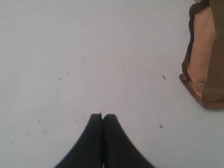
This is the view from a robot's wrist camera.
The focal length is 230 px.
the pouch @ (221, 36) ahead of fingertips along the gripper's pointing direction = 109 millimetres
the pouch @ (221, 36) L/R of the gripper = right
